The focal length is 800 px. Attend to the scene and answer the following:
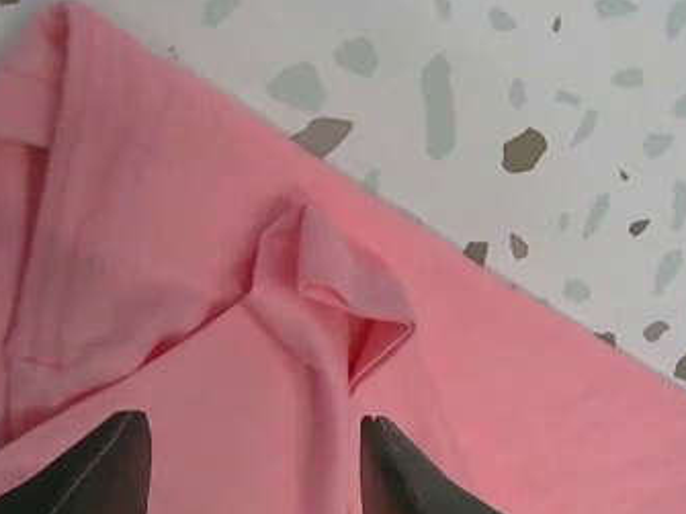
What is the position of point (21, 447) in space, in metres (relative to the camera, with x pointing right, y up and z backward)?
(-0.085, -0.050, -0.204)

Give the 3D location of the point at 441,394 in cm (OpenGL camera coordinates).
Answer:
(3.5, -4.9, -28.4)

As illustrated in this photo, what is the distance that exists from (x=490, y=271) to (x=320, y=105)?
0.09 metres

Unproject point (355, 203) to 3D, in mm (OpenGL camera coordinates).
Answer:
(3, 16, -245)

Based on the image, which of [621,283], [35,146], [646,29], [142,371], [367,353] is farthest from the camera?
[621,283]

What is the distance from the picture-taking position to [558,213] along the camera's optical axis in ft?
0.95

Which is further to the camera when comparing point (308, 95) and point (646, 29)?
point (646, 29)

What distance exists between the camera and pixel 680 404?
342 mm

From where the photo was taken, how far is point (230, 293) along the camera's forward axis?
0.764 feet

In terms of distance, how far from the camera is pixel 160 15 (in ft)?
0.68

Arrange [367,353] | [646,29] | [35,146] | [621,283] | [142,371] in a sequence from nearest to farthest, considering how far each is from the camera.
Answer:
[35,146], [142,371], [367,353], [646,29], [621,283]

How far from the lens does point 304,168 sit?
234 mm

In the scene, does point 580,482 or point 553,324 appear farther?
point 580,482

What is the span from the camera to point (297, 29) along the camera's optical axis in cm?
22.6

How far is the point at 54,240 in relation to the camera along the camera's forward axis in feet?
0.66

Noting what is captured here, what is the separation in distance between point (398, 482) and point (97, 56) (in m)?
0.14

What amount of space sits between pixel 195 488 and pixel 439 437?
92 millimetres

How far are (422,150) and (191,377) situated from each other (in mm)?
101

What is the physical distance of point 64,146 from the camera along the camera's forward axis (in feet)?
0.63

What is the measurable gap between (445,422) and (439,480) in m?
0.18

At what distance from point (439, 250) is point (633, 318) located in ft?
0.34

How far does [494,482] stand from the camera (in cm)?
30.5
